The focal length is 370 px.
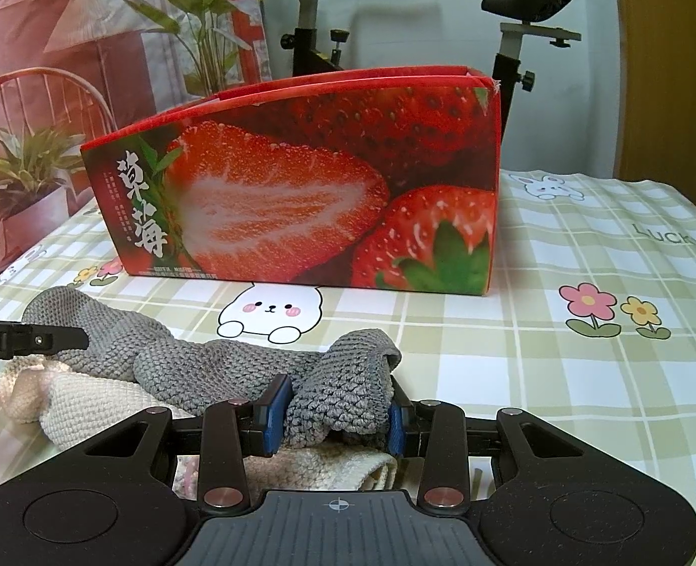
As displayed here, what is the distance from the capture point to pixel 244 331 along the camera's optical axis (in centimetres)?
22.7

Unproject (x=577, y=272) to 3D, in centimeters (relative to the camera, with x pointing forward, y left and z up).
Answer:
(23.3, -16.5, 0.9)

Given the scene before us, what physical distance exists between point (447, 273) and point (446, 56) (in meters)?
1.14

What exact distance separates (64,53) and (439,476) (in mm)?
816

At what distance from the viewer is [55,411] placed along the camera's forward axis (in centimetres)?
13.0

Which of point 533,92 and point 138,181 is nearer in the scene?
point 138,181

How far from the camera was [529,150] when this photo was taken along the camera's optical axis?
1101 mm

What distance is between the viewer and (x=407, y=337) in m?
0.20

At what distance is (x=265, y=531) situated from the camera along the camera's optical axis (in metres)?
0.05

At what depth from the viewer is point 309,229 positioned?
229mm

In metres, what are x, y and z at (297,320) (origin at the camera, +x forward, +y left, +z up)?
(0.230, 0.031, -0.023)

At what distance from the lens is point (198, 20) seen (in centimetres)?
68.8

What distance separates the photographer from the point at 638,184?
0.38 metres

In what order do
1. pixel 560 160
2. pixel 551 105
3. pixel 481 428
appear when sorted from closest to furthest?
1. pixel 481 428
2. pixel 551 105
3. pixel 560 160

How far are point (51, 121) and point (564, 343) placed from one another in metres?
0.79

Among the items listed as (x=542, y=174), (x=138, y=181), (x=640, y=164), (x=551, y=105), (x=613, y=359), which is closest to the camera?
(x=613, y=359)

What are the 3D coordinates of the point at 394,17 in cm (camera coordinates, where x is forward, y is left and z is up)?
(104.0, -16.6, 90.9)

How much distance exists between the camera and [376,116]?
0.584ft

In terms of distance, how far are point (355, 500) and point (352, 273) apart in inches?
7.42

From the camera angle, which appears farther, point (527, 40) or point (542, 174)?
point (527, 40)

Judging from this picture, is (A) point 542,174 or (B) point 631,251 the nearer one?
(B) point 631,251

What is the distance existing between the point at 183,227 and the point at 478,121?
0.21m

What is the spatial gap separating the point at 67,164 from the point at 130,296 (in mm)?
489
